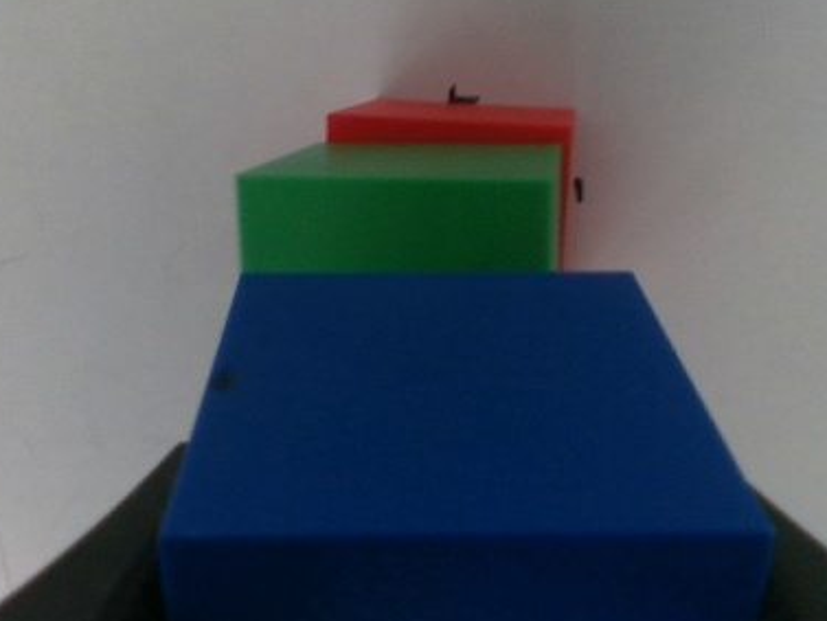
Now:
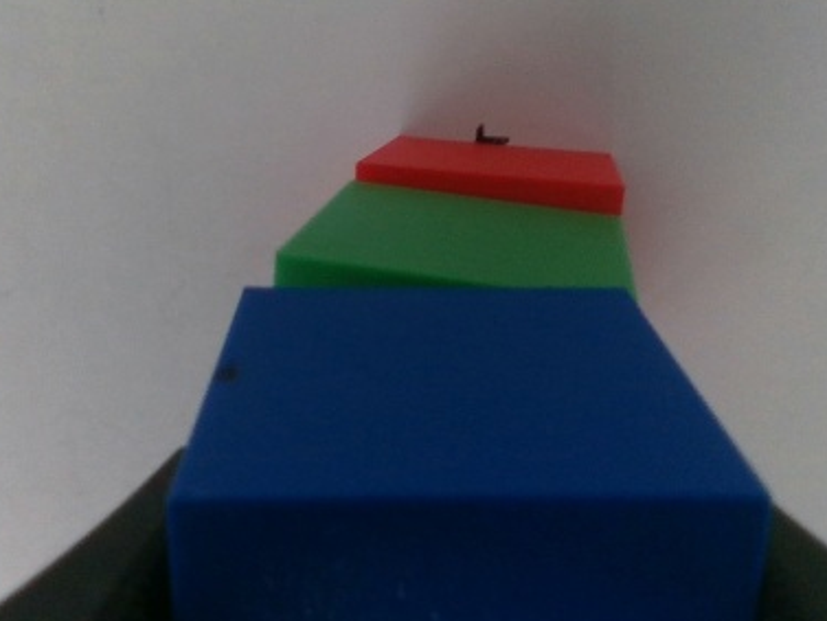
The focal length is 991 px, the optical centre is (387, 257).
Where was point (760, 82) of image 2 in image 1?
[711, 33]
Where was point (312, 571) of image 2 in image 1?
moved
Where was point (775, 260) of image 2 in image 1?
[733, 202]
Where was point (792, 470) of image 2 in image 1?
[759, 403]
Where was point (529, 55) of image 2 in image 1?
[495, 17]
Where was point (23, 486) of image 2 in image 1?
[43, 437]
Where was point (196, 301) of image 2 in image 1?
[196, 260]
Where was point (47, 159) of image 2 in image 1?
[55, 130]
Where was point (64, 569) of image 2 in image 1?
on the gripper
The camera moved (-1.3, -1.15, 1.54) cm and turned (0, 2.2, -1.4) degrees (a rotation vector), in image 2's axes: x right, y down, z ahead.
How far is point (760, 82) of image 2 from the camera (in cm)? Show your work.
Same point in image 1: (711, 33)
Lens distortion: small
With the camera's turn undone = (711, 33) rotated by (0, -2.2, 1.4) degrees = (675, 43)
Shift in x = 675 - 760 = -85 px
Pixels from centre = 675 - 387 = 288 px
Depth = (focal length × move right - pixels from centre × move ahead) / shift = (991 × (-1.3) - 288 × 1.54) / (-85) = (-1288.3 - 443.52) / (-85) = -1731.82 / (-85) = 20.4 cm
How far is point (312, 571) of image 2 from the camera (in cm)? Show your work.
Same point in image 1: it moved, so can't triangulate
Estimated depth ≈ 8.8 cm
